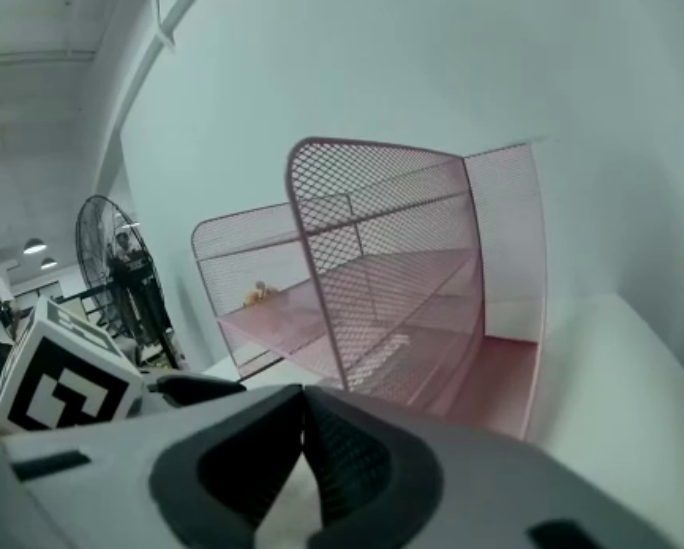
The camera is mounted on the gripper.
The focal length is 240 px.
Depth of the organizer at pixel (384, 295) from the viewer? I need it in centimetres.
15.3 centimetres.

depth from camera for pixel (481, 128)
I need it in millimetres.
376 millimetres.

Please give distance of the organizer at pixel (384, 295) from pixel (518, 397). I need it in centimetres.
24.4 centimetres.

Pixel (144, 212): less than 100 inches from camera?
Yes.

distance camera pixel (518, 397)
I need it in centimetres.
23.8 centimetres.

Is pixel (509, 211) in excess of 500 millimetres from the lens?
No.

